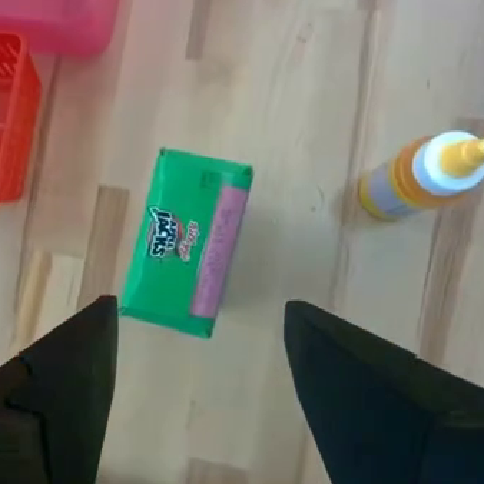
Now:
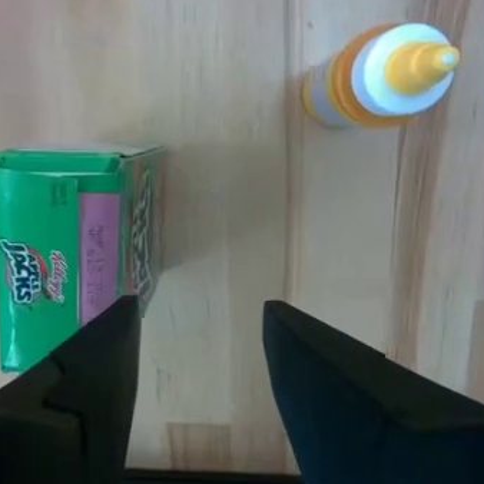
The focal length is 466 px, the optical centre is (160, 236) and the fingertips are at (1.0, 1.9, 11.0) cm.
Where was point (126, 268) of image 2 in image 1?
[235, 249]
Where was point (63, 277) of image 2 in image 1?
[194, 241]
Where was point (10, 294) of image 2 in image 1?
[147, 248]
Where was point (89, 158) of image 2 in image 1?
[230, 163]
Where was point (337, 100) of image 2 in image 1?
[397, 181]
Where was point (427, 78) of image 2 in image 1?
[473, 160]
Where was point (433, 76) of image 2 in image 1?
[478, 159]
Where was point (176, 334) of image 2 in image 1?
[218, 368]
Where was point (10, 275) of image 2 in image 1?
[152, 234]
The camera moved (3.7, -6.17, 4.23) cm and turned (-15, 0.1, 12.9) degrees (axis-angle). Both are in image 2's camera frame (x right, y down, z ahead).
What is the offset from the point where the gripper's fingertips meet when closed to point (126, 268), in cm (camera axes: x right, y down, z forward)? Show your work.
Same point in image 1: (235, 249)
Lens distortion: small
With the camera's turn undone = (235, 249) rotated by (15, -0.1, -12.9) degrees = (224, 108)
Disparity in y = 108 - 268 = -160 px
Pixels from centre = 108 - 236 = -128 px
Depth = (focal length × move down - pixels from centre × move ahead) / disparity = (466 × (-6.17) - (-128) × 4.23) / (-160) = (-2875.22 - (-541.44)) / (-160) = -2333.78 / (-160) = 14.6 cm
Right of the camera = (x - centre x) × depth / focal length = (126 - 160) × 14.6 / 466 = -1.1 cm
Down from the camera = (y - centre y) × depth / focal length = (268 - 236) × 14.6 / 466 = 1.0 cm
From the fingertips = (right, down, depth) - fingertips = (-1.1, 1.0, 14.6) - (1.0, 1.9, 11.0) = (-2.1, -0.9, 3.6) cm
Is that point where the fingertips would close? no
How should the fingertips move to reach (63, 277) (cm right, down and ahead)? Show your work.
Same point in image 1: (194, 241)
Lens distortion: small
With the camera's turn undone = (194, 241) rotated by (15, -0.1, -12.9) degrees = (181, 109)
Disparity in y = 109 - 277 = -168 px
Pixels from centre = 109 - 236 = -127 px
Depth = (focal length × move down - pixels from centre × move ahead) / disparity = (466 × (-6.17) - (-127) × 4.23) / (-168) = (-2875.22 - (-537.21)) / (-168) = -2338.01 / (-168) = 13.9 cm
Right of the camera = (x - centre x) × depth / focal length = (63 - 160) × 13.9 / 466 = -2.9 cm
Down from the camera = (y - centre y) × depth / focal length = (277 - 236) × 13.9 / 466 = 1.2 cm
From the fingertips = (right, down, depth) - fingertips = (-2.9, 1.2, 13.9) - (1.0, 1.9, 11.0) = (-3.9, -0.7, 2.9) cm
Is that point where the fingertips would close? no
